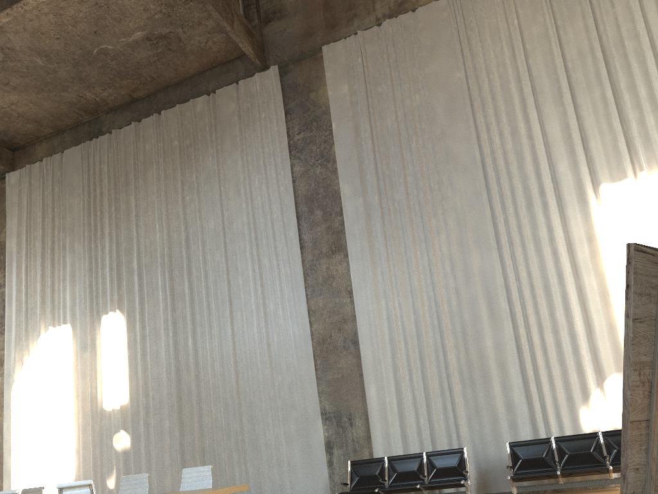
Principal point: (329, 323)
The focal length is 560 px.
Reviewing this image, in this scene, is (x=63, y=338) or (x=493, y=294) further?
(x=63, y=338)

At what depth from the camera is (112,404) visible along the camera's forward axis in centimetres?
1161

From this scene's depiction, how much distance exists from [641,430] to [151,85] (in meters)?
13.1

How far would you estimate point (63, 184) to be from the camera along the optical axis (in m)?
13.2

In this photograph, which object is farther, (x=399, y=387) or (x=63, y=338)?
(x=63, y=338)

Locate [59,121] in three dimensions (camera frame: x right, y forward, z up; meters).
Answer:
(-6.40, 13.42, 4.78)

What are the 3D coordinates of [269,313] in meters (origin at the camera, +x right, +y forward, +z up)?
(-1.12, 10.60, 0.18)

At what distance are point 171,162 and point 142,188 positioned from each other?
0.87 m

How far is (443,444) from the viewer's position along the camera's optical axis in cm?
899

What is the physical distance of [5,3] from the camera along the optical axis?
9486 millimetres

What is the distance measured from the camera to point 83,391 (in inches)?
472

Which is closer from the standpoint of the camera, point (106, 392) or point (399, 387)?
point (399, 387)

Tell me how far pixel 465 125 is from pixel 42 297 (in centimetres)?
986

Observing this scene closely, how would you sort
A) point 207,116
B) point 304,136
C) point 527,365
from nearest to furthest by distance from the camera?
point 527,365
point 304,136
point 207,116

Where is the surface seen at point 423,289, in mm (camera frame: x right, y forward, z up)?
(1591, 9546, 579)

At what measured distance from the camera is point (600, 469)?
6.83 metres

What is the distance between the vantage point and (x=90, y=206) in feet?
42.1

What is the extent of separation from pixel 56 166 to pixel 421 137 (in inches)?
348

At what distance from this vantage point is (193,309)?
11277 mm

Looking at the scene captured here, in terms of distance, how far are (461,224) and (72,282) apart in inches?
338

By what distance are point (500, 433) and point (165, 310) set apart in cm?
690

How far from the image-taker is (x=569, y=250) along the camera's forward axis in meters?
8.76

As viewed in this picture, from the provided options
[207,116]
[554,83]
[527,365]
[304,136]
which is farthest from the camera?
[207,116]
